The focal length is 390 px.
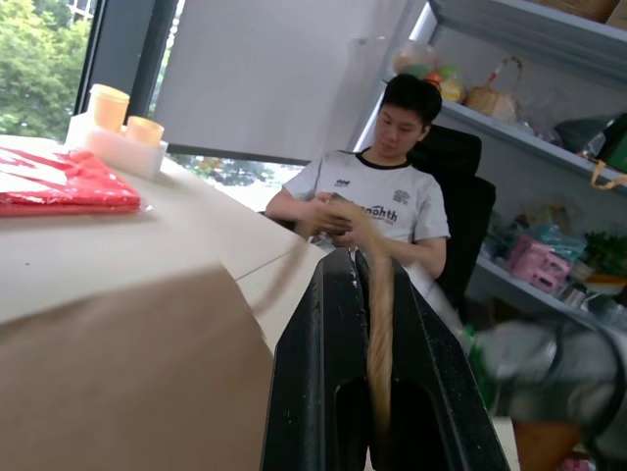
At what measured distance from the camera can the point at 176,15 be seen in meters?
0.902

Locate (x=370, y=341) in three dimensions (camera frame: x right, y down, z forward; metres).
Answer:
(0.009, 0.017, 0.063)

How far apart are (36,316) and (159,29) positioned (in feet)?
2.691

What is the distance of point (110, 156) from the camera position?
0.636 metres

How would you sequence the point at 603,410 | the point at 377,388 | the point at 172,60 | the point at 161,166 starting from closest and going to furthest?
the point at 377,388, the point at 603,410, the point at 161,166, the point at 172,60

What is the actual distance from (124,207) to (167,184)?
0.178 metres

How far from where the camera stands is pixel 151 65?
0.921 meters

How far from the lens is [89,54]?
0.937 metres

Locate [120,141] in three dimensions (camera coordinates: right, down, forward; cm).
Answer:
(-31.8, -15.6, 63.4)

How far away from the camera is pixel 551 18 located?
123.4cm

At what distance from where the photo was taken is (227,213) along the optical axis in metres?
0.703

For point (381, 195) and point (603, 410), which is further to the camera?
point (381, 195)

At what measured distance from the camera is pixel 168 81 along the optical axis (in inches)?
38.11

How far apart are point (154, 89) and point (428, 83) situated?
0.725 m

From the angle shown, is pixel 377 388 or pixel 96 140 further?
pixel 96 140

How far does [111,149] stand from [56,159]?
0.121 meters

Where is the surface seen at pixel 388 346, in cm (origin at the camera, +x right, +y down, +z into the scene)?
(1.2, 1.7, 6.1)

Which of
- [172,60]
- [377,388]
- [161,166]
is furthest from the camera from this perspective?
[172,60]

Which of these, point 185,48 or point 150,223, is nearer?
point 150,223

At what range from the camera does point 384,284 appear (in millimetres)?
70

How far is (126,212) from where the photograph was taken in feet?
1.745

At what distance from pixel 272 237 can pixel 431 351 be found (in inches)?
25.08

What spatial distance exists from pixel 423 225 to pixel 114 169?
82.0cm
